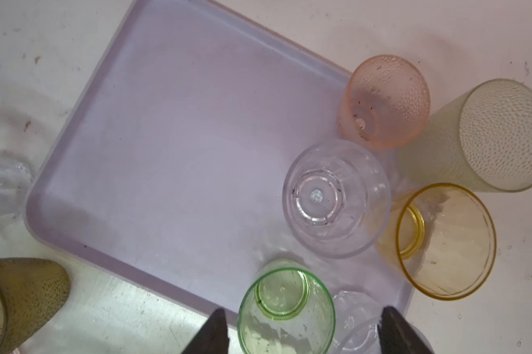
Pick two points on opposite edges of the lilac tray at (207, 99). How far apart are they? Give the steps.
True span ≈ 27.3 cm
Opposite edges: (189, 305), (316, 56)
Span in pixels = √((316 − 189)² + (305 − 56)²) = 280 px
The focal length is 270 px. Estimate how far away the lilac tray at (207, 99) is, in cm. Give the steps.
Distance from the camera = focal length × true span ÷ span in pixels = 270 × 27.3 ÷ 280 = 26.3 cm
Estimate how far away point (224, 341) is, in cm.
8.8
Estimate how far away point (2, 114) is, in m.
0.264
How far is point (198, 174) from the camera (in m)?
0.277
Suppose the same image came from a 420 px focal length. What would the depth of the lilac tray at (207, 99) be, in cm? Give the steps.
Distance from the camera = focal length × true span ÷ span in pixels = 420 × 27.3 ÷ 280 = 41.0 cm
